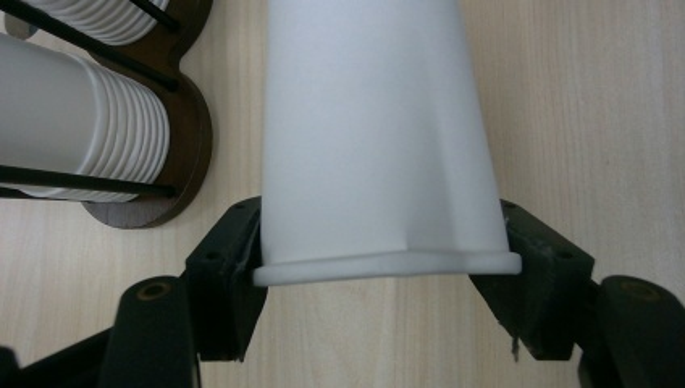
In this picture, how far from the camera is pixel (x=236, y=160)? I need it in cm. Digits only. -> 20.6
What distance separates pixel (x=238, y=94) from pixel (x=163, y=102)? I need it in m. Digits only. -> 0.045
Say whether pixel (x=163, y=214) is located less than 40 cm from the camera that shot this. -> Yes
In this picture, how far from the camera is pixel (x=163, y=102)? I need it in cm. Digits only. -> 21.0
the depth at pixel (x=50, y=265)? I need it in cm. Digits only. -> 24.4
